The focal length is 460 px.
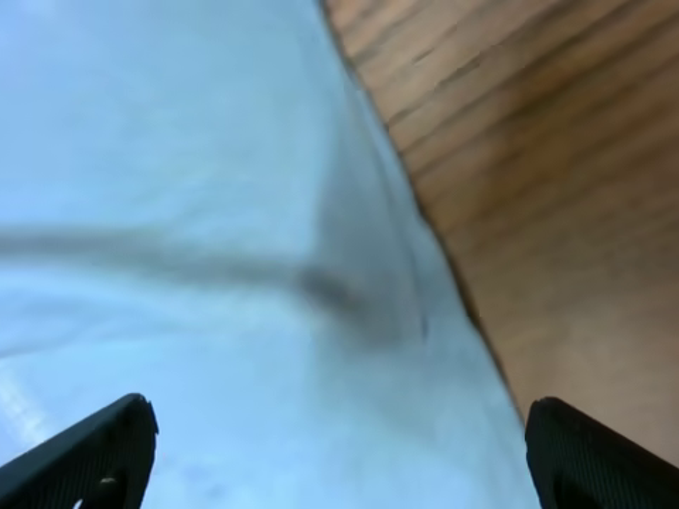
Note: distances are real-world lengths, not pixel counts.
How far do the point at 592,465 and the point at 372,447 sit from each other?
0.496 feet

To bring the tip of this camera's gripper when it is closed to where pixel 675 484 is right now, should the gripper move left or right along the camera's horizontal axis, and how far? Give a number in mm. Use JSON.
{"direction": "right", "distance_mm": 44}

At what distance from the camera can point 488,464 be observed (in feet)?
0.645

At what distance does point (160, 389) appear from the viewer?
0.233 meters

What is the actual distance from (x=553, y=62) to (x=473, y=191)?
45 mm

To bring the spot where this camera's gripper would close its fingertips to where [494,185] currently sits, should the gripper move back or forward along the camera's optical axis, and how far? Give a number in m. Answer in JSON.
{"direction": "forward", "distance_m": 0.059}

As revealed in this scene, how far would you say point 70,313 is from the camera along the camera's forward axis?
9.07 inches

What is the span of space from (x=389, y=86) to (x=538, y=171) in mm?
56

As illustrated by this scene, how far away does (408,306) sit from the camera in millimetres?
179

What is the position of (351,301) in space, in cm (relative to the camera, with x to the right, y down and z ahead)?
(0.5, 1.9, 18.5)

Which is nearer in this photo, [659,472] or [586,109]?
[659,472]

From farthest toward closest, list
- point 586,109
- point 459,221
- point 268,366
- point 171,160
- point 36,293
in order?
point 36,293
point 268,366
point 171,160
point 459,221
point 586,109

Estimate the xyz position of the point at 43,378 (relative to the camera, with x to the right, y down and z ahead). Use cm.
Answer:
(-16.6, 6.9, 25.5)

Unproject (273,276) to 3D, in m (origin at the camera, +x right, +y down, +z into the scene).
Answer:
(-0.027, 0.009, 0.190)

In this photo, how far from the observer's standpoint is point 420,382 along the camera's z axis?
0.191 metres

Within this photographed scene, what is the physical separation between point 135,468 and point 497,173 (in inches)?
5.16

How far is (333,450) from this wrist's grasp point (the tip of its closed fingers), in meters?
0.135

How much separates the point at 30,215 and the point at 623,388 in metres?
0.262

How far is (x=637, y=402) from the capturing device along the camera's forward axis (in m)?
0.169

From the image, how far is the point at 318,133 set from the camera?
0.535ft

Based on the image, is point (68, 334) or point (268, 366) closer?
point (268, 366)

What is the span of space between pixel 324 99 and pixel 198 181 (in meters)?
0.062

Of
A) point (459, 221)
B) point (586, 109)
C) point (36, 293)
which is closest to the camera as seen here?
point (586, 109)

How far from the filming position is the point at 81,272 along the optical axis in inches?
8.57

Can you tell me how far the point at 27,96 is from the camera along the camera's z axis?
0.623 ft

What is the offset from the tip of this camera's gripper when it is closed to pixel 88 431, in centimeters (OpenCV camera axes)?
(-4.0, -0.6, -2.2)

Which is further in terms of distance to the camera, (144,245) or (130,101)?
(144,245)
